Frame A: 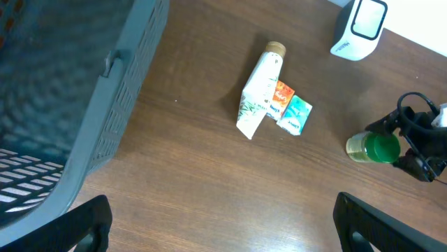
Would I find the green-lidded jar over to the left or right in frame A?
right
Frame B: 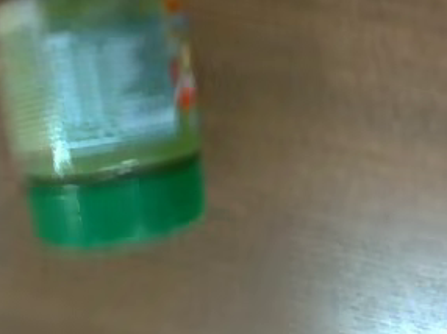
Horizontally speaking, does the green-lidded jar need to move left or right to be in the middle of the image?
right
